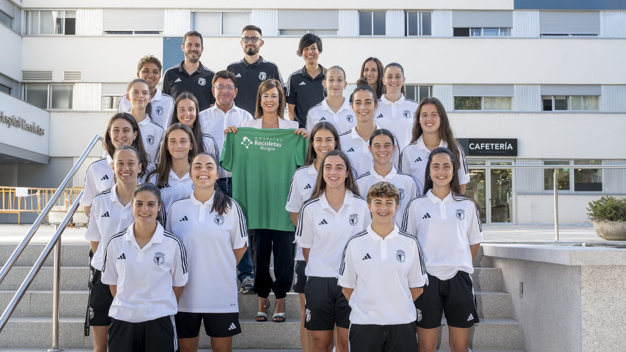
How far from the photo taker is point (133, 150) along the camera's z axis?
14.2 feet

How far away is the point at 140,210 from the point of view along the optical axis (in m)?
3.85

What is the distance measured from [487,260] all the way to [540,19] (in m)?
19.4

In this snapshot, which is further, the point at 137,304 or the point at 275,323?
the point at 275,323

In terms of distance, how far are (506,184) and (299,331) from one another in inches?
679

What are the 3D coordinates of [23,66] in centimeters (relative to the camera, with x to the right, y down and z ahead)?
(-1258, -477, 2241)

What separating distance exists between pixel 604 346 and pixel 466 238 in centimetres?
138

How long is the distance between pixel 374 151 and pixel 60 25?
22.1 meters

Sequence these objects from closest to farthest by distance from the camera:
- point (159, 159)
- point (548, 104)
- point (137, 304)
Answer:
point (137, 304)
point (159, 159)
point (548, 104)

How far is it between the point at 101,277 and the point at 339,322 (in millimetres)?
1859

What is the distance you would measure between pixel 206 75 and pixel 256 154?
217 centimetres

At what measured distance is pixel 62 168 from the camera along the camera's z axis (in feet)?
73.1

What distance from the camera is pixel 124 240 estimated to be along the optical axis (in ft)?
12.7

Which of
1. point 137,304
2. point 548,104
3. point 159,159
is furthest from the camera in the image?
point 548,104

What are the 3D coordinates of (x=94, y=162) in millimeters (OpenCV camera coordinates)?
(-2101, -125, 4949)

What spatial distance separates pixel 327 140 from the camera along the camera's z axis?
4680mm

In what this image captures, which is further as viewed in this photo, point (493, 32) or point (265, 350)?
point (493, 32)

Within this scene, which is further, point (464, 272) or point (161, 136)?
point (161, 136)

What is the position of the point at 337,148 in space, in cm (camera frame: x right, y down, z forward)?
(23, -25, 480)

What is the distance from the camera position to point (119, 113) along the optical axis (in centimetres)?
493

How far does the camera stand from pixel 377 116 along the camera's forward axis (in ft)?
19.6

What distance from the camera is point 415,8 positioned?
72.8 ft

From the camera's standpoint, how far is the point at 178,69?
6941mm
